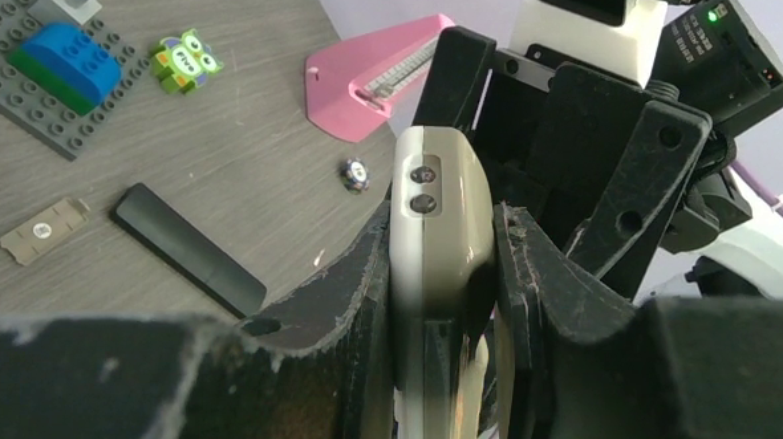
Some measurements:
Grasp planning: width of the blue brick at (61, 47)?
3.7 centimetres.
